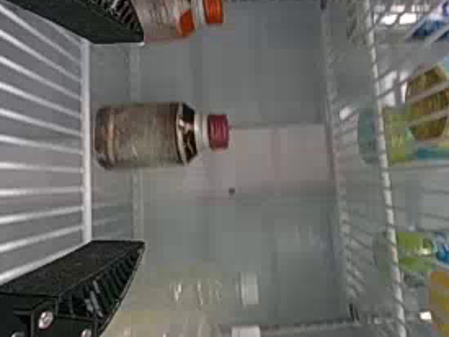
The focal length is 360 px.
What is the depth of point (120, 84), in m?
0.481
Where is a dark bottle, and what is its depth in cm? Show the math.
Pixel: (147, 133)
Edge pixels: (95, 134), (227, 134)
Apparent size = 227 - 95 = 132 px
True size ≈ 12.5 cm
Depth = focal length × true size / apparent size = 360 × 12.5 / 132 = 34.1 cm
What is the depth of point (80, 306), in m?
0.118
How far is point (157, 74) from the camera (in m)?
0.524
